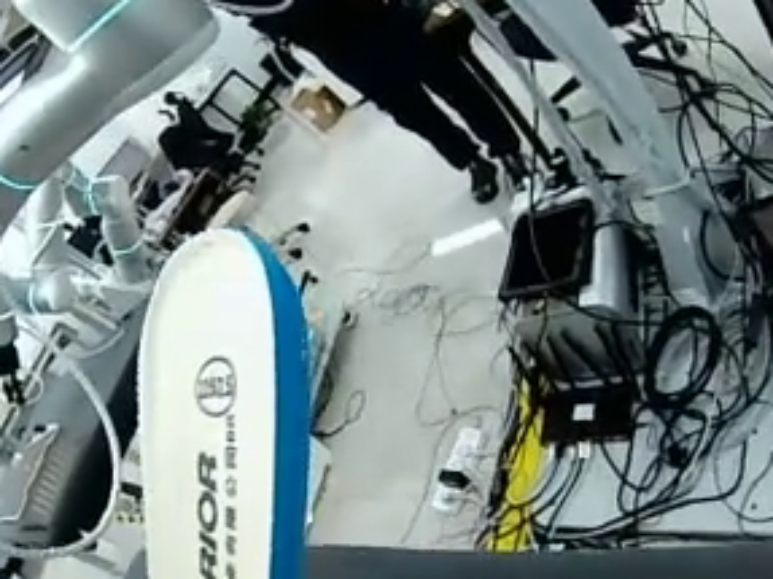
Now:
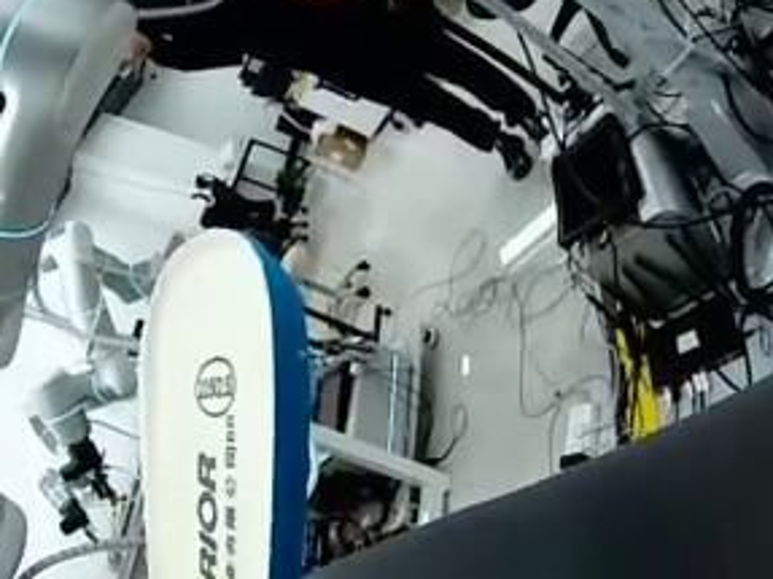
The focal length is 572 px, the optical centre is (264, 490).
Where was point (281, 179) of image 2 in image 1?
[247, 115]
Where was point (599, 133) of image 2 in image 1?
[571, 211]
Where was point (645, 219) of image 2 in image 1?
[582, 304]
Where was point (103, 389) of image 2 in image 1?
[38, 299]
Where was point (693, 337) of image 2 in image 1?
[590, 410]
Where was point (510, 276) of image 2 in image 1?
[441, 287]
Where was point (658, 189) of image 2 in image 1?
[604, 283]
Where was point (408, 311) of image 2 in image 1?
[333, 285]
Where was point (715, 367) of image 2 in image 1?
[600, 442]
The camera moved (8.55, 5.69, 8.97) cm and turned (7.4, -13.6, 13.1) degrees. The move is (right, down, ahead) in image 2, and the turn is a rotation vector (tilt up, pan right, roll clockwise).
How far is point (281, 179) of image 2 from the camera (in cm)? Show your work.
In image 1: (247, 115)
Lens distortion: too large to triangulate
Estimated depth: about 506.6 cm
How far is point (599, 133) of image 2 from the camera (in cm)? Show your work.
In image 1: (571, 211)
Lens distortion: too large to triangulate
Estimated depth: about 76.8 cm
